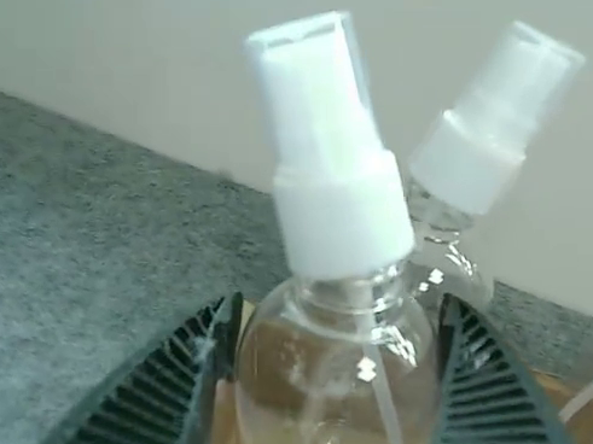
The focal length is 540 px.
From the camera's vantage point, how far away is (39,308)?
8.90 inches

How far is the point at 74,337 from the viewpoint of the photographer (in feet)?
0.709

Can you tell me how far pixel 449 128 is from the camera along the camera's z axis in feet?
0.394

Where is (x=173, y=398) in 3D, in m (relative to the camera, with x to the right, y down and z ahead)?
(-0.021, 0.030, 0.093)

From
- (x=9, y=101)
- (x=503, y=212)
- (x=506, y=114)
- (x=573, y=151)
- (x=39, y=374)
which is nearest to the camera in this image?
(x=506, y=114)

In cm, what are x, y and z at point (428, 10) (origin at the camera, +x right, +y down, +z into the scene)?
(6.7, -10.8, 27.5)

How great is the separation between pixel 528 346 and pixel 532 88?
182mm

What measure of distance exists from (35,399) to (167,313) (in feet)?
0.205

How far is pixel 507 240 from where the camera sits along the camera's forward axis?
0.993ft

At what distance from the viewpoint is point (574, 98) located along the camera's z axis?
264 mm

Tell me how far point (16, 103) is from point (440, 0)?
1.004ft

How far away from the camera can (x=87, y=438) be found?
0.263 feet

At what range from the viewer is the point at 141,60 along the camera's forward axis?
356 millimetres

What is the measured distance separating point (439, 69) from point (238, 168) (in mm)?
141

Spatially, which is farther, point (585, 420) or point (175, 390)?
point (585, 420)

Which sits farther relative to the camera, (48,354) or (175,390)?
(48,354)

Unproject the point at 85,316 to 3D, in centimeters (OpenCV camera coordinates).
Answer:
(-8.7, 3.9, 22.7)

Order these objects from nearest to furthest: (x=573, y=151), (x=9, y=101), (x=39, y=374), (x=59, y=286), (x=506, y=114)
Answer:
(x=506, y=114), (x=39, y=374), (x=59, y=286), (x=573, y=151), (x=9, y=101)

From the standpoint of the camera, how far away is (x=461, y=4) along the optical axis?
26.7cm

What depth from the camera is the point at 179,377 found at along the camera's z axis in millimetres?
98

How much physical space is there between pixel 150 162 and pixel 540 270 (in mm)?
246

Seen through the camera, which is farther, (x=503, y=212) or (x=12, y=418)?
(x=503, y=212)
